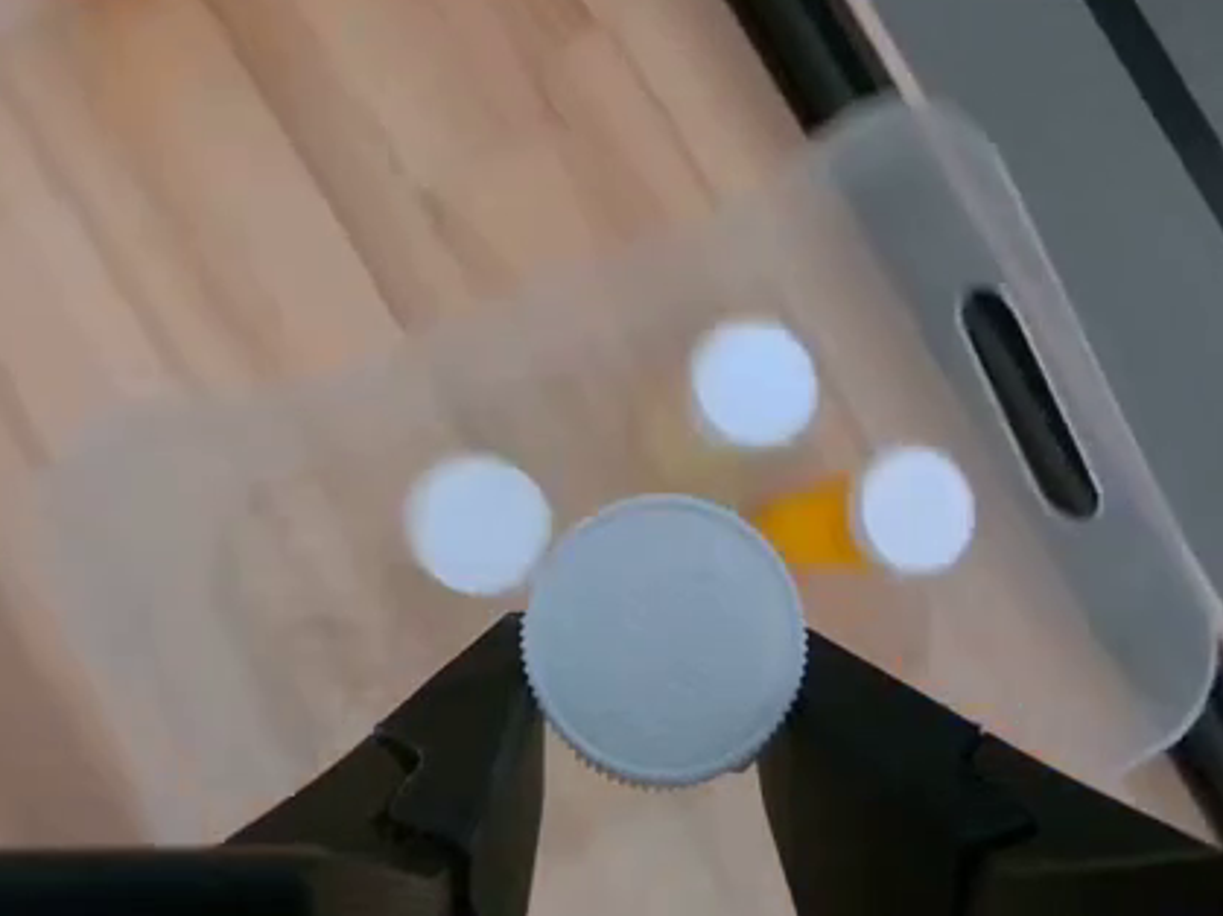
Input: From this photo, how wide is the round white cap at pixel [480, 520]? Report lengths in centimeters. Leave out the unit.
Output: 2.7
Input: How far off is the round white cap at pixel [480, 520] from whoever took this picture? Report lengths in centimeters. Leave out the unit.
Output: 18.3
